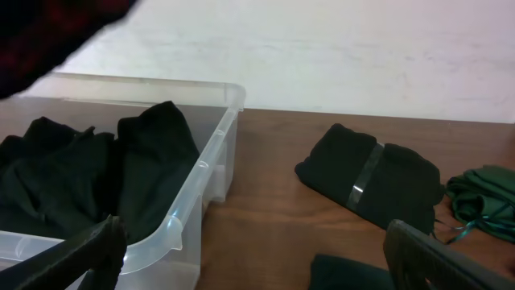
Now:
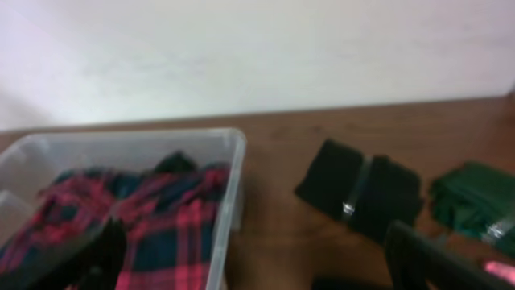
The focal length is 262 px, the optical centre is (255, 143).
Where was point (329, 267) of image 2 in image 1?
[331, 250]
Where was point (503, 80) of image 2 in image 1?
[511, 108]
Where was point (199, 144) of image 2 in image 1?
[197, 96]
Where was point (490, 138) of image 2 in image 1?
[504, 155]
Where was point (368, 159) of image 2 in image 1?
[379, 143]
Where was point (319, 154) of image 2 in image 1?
[325, 135]
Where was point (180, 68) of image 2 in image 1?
[188, 47]
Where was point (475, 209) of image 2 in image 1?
[506, 200]
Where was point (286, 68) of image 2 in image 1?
[296, 62]
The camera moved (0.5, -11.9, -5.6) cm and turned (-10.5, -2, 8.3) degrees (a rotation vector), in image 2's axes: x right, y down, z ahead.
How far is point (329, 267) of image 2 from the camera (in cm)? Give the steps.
In image 1: (331, 250)
Lens distortion: small
Without the rotation = (331, 250) rotated by (10.5, 2, -8.3) degrees = (348, 186)
Shift in y = 186 - 267 = -81 px
Pixels from centre = 186 - 143 = 43 px
Depth = (focal length * move down - pixels from centre * move ahead) / shift = (262 * (-11.9) - 43 * (-5.6)) / (-81) = (-3117.8 - (-240.8)) / (-81) = -2877 / (-81) = 35.5 cm
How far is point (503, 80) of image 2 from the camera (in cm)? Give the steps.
In image 1: (511, 108)
Lens distortion: small
Without the rotation = (511, 108) rotated by (10.5, 2, -8.3) degrees = (533, 13)
Shift in y = 13 - 80 = -67 px
Pixels from centre = 13 - 143 = -130 px
Depth = (focal length * move down - pixels from centre * move ahead) / shift = (262 * (-11.9) - (-130) * (-5.6)) / (-67) = (-3117.8 - 728) / (-67) = -3845.8 / (-67) = 57.4 cm
